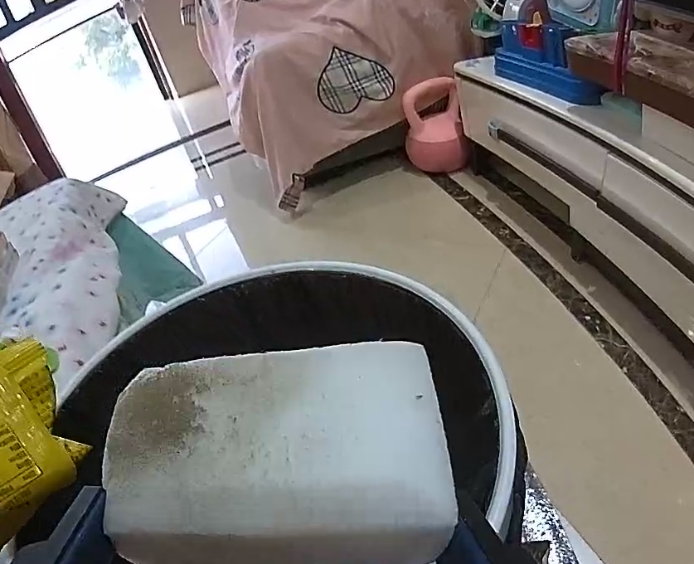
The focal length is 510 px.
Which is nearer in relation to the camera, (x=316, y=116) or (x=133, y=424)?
(x=133, y=424)

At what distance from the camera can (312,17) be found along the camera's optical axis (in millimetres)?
1267

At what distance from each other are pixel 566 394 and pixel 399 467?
0.730 meters

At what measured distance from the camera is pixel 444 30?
3.944 ft

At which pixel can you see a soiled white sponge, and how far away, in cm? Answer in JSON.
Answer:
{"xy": [278, 453], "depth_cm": 10.0}

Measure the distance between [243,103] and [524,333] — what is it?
938 mm

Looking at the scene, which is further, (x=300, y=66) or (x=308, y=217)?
(x=308, y=217)

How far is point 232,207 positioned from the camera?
1541 millimetres

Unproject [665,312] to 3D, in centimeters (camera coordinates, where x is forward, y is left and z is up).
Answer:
(71.5, -52.1, -2.8)

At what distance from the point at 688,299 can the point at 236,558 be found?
2.558 feet

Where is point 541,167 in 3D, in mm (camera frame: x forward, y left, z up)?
(973, -399, 241)

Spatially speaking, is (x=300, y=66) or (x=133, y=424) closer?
(x=133, y=424)

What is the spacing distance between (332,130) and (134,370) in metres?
1.171

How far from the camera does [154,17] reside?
113.24 inches

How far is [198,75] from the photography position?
3178 millimetres

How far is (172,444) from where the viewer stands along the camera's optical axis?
104mm

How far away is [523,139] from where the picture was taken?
100.6cm

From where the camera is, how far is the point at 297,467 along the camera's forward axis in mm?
98
